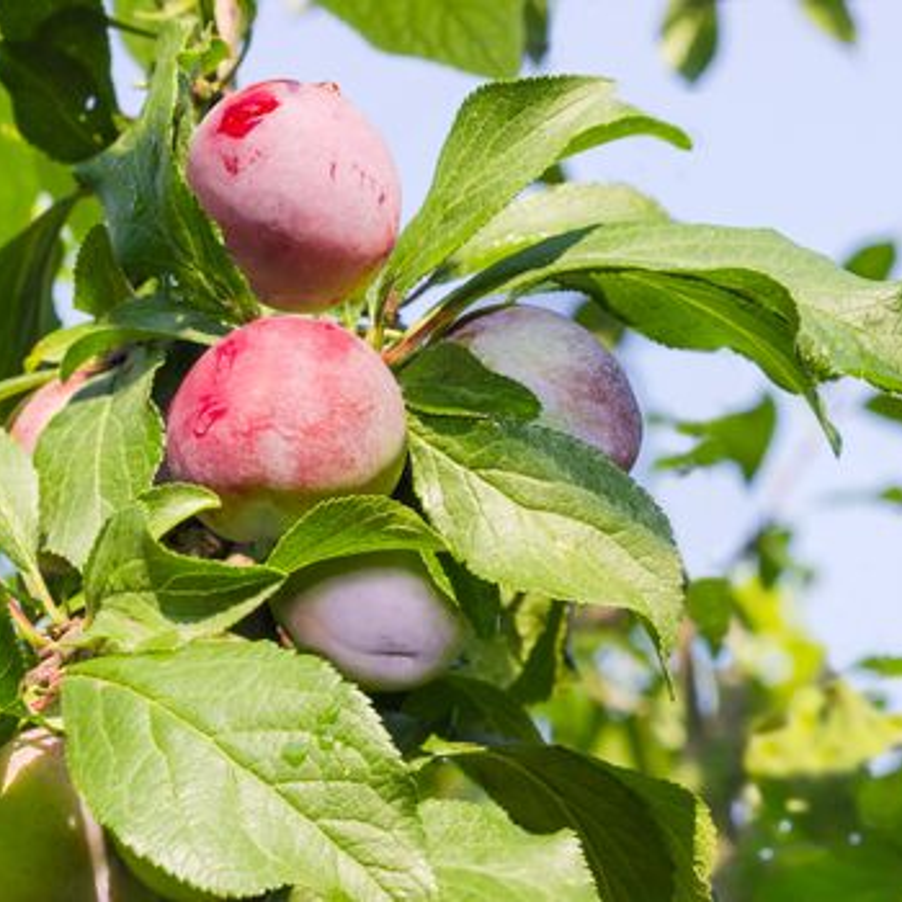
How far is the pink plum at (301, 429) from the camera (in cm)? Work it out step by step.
Endpoints: (165, 428), (406, 429)
True size ≈ 4.5 cm
Size in the image = √((406 − 165)² + (429 − 428)²) = 241 px
Focal length ≈ 5790 px
Distance = focal length × true size ÷ size in the image = 5790 × 4.5 ÷ 241 = 108.1 cm
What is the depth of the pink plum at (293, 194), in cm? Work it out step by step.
Endpoints: (236, 91), (355, 294)
True size ≈ 4.5 cm
Size in the image = √((355 − 236)² + (294 − 91)²) = 235 px
Distance = focal length × true size ÷ size in the image = 5790 × 4.5 ÷ 235 = 110.9 cm
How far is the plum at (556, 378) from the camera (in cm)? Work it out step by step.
Endpoints: (466, 317), (636, 463)
True size ≈ 4.3 cm
Size in the image = √((636 − 466)² + (463 − 317)²) = 224 px
Distance = focal length × true size ÷ size in the image = 5790 × 4.3 ÷ 224 = 111.1 cm
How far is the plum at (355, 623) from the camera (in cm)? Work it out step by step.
Endpoints: (276, 620), (461, 620)
True size ≈ 3.5 cm
Size in the image = 461 − 276 = 185 px
Distance = focal length × true size ÷ size in the image = 5790 × 3.5 ÷ 185 = 109.5 cm
